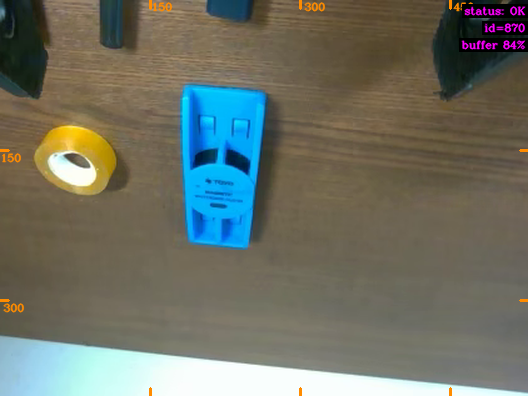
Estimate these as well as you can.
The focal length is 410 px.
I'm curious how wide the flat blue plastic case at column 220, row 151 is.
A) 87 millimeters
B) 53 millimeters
B
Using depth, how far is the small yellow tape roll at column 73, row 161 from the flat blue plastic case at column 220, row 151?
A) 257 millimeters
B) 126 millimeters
B
